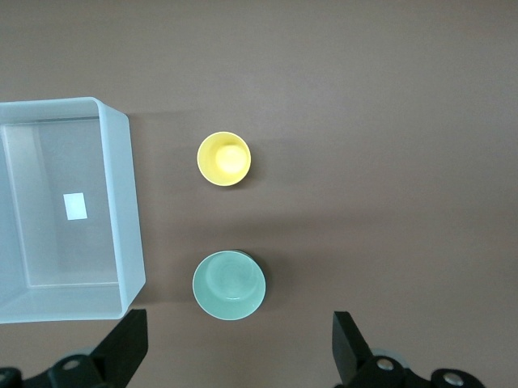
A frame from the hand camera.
- Is the mint-green bowl at column 229, row 283 located left of the jaws in this frame? Reply YES or NO.
- YES.
- Does the yellow cup need to move down or up in the image so that it reaches the mint-green bowl at column 229, row 283?
- Down.
- Please indicate whether the gripper jaws are to the right or left of the yellow cup in the image.
- Right.
